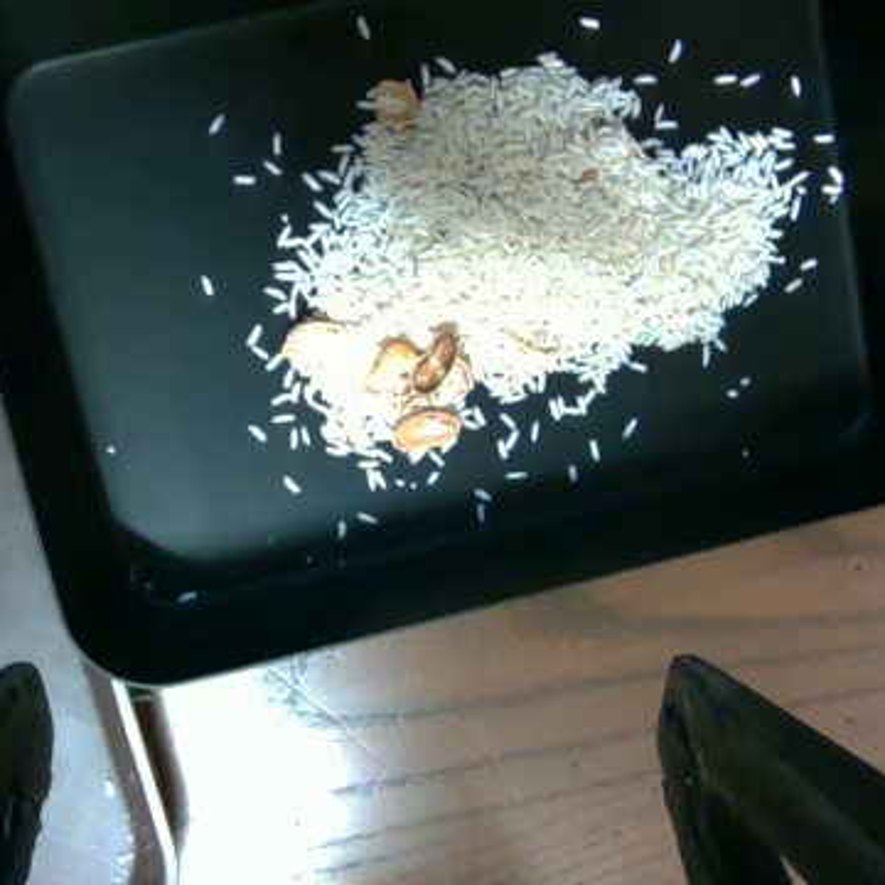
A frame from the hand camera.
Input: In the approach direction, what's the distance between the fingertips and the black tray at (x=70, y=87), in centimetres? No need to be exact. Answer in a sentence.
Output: The axial distance from the jaws to the black tray at (x=70, y=87) is 18 cm.
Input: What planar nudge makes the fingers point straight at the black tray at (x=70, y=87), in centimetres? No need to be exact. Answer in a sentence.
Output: Before approaching the black tray at (x=70, y=87), the arm must first move 8 cm left and 7 cm up.
